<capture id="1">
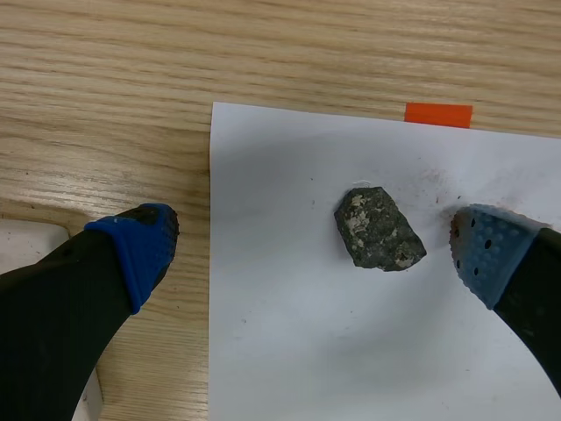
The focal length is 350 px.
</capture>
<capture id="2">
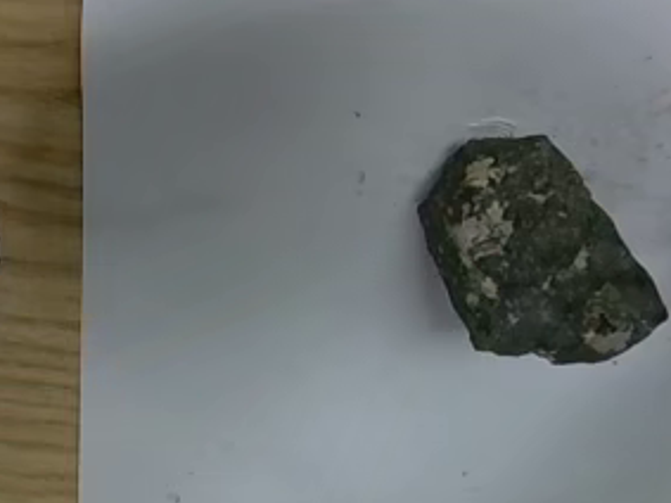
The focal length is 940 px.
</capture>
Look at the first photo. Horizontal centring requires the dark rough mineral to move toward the left.
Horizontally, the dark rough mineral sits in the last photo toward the right.
